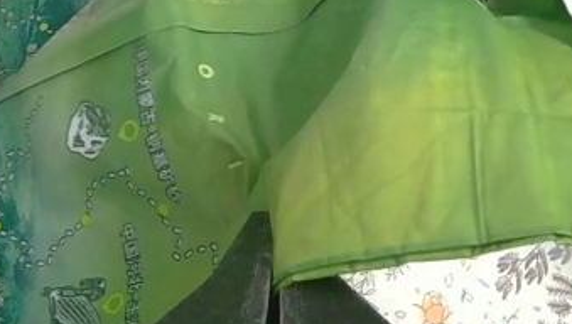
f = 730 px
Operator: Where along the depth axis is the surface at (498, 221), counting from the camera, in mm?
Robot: 103 millimetres from the camera.
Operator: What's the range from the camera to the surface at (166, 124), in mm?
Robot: Its depth is about 164 millimetres.
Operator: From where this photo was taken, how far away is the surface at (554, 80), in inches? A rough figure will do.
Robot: The surface at (554, 80) sits about 5 inches away.
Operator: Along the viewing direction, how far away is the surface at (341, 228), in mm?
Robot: Maybe 106 millimetres.
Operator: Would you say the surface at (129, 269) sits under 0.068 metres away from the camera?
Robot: nope
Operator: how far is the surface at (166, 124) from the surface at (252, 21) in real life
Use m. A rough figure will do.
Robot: Just about 0.03 metres.
